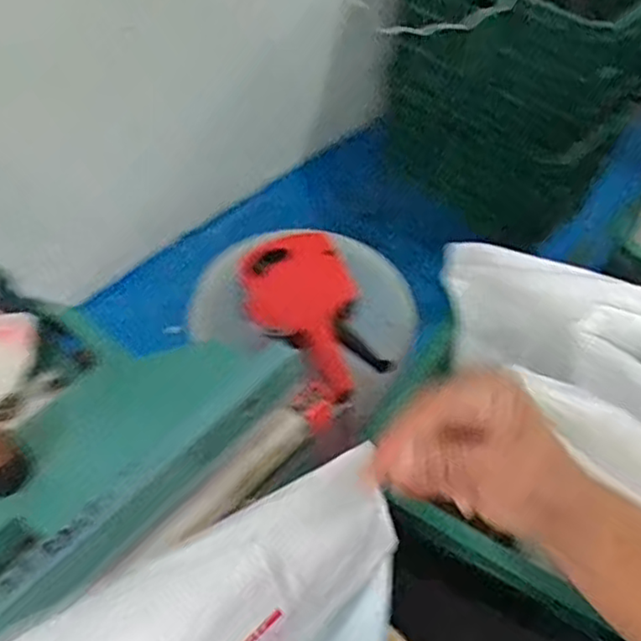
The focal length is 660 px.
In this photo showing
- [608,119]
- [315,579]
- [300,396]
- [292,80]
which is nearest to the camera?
[315,579]

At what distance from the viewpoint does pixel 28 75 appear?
1381mm

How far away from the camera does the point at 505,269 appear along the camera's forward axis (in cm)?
69.6

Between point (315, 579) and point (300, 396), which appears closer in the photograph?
point (315, 579)

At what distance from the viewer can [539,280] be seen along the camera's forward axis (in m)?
0.689

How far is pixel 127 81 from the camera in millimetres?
1423

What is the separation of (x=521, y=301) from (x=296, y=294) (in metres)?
0.244

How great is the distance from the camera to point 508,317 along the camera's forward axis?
708mm

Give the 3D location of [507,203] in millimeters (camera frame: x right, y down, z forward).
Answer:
(447, -280, 1570)

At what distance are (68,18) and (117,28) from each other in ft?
0.315

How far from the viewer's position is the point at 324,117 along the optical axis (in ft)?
4.878

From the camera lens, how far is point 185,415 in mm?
431

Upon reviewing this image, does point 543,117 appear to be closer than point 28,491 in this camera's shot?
No

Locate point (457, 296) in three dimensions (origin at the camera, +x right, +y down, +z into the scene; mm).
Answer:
(151, -26, 722)

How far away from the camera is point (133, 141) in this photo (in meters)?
1.525

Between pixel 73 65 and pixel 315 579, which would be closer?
pixel 315 579

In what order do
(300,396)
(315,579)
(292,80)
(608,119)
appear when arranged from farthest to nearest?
(292,80)
(608,119)
(300,396)
(315,579)

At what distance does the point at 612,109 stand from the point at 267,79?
71.6 centimetres

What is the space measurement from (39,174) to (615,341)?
131.3cm

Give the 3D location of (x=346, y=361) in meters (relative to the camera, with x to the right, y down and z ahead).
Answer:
(0.028, 0.044, 0.710)

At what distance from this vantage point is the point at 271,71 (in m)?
1.422

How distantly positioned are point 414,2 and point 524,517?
1.461 metres

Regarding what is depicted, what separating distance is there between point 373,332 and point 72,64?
3.420 feet
